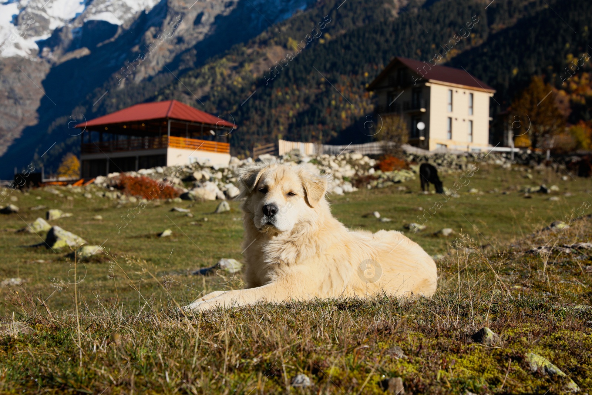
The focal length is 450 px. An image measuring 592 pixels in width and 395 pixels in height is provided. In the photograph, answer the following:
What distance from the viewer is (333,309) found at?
12.6 ft

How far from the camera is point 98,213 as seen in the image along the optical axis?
2281 cm

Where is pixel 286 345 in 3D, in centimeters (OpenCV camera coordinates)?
(-6, 93, 280)

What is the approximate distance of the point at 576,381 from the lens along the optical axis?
272cm

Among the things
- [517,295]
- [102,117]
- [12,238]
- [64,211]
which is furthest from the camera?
[102,117]

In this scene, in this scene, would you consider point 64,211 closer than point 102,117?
Yes

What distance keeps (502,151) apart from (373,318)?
46424 millimetres

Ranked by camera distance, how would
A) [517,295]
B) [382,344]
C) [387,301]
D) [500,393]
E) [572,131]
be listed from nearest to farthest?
[500,393]
[382,344]
[387,301]
[517,295]
[572,131]

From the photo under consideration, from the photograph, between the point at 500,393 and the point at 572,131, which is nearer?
the point at 500,393

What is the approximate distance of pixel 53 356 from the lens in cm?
286

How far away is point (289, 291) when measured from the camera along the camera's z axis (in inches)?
191

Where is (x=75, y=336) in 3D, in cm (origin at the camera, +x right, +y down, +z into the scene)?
(-163, 103, 330)

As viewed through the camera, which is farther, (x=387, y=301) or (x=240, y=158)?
(x=240, y=158)

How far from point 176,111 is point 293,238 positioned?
47.1 m

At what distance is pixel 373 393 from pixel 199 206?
73.1 feet

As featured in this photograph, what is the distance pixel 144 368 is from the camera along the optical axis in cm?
256

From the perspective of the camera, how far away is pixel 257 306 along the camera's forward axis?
4.11 metres

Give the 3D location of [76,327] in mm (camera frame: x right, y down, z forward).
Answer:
(-1730, 1023, 3516)

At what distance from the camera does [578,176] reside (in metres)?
35.3

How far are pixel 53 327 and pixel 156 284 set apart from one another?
20.7ft

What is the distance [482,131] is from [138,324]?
62.9 meters

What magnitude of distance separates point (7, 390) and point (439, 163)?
4007 cm

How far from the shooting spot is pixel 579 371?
283cm
